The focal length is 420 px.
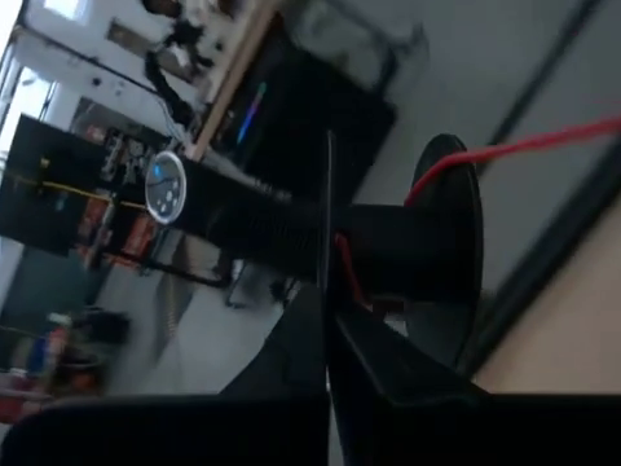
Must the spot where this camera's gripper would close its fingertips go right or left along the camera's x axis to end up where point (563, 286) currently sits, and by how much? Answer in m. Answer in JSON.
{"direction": "right", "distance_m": 0.175}

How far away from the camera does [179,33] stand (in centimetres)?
272.9

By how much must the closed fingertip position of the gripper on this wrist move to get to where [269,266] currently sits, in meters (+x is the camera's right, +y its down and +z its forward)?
(-0.083, 0.042, 0.680)

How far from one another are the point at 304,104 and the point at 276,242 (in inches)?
47.81

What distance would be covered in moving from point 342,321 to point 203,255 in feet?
9.767

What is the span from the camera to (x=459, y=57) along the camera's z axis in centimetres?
179.6

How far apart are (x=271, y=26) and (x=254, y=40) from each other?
8.42 inches

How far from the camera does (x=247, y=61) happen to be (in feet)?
6.609

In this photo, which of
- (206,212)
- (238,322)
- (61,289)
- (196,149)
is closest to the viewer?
(206,212)

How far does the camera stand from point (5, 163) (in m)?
1.942

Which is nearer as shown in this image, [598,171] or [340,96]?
[598,171]

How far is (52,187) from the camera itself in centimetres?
204.5

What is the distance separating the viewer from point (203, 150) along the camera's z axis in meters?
2.055

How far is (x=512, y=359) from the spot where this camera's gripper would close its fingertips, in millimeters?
260

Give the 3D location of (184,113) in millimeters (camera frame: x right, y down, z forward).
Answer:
(-757, -715, 2473)

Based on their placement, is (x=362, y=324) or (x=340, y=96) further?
(x=340, y=96)

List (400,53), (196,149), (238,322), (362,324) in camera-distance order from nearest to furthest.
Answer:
(362,324), (196,149), (400,53), (238,322)

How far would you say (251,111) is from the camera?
211.8 centimetres

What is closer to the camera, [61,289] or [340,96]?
[340,96]

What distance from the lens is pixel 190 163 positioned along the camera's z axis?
69.5cm

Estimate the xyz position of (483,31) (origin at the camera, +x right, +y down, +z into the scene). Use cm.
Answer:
(70.1, -81.9, 173.1)

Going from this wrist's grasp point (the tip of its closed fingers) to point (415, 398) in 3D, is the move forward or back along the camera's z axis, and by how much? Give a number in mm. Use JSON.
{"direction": "back", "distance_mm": 52}

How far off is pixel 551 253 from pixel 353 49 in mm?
2749

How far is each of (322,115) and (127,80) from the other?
2.684 m

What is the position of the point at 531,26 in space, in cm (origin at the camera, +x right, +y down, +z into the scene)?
(78.5, -73.6, 152.1)

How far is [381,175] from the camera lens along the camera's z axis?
1971mm

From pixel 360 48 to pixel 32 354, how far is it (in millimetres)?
4291
